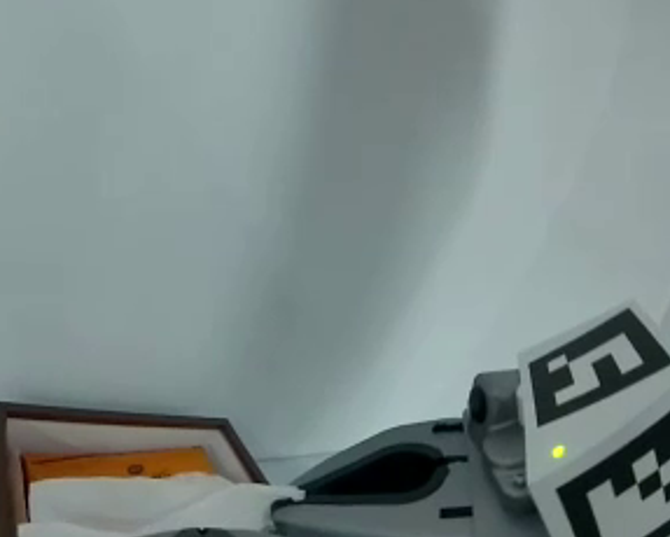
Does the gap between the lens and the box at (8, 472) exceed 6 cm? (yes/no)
yes
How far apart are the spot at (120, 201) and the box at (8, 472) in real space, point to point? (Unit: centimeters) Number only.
17.1
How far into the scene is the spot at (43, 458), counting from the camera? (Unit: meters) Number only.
0.144
